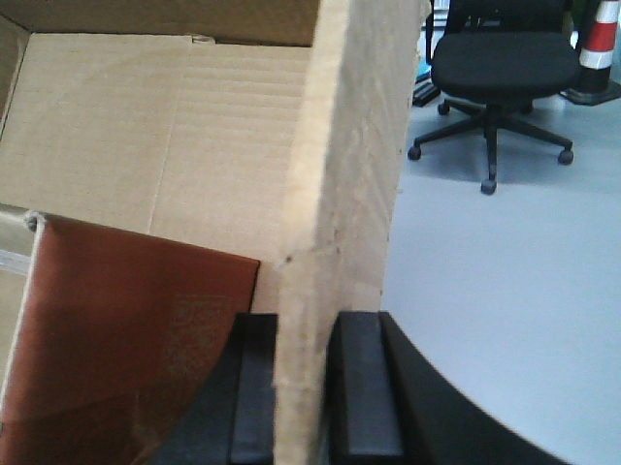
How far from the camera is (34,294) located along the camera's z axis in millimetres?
144

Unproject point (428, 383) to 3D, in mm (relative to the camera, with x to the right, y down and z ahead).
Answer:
(20, 29, 82)

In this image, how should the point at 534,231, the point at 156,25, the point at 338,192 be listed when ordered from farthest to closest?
the point at 534,231 → the point at 156,25 → the point at 338,192

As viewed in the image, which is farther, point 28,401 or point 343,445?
point 28,401

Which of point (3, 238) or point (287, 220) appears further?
point (3, 238)

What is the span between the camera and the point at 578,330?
106.0cm

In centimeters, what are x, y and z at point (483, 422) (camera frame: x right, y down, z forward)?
(2.5, 3.0, 7.1)

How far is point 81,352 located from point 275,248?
0.570 ft

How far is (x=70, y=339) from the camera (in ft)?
0.516

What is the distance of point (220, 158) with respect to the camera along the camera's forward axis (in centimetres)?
29.0

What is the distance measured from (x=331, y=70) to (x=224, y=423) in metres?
0.063

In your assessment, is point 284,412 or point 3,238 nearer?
point 284,412

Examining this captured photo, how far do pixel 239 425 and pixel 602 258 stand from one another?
3.990 feet

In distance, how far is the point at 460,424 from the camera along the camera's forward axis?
0.070 meters

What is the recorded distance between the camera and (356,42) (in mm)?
98

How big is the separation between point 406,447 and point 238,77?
26.4cm

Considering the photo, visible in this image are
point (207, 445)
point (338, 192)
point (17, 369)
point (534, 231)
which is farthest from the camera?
point (534, 231)

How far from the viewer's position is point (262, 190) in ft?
1.030

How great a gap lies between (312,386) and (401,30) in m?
0.125

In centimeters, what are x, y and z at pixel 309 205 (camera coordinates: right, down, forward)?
(0.0, -0.2, 7.9)

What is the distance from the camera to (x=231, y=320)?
28.2cm

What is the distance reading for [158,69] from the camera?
0.315 meters
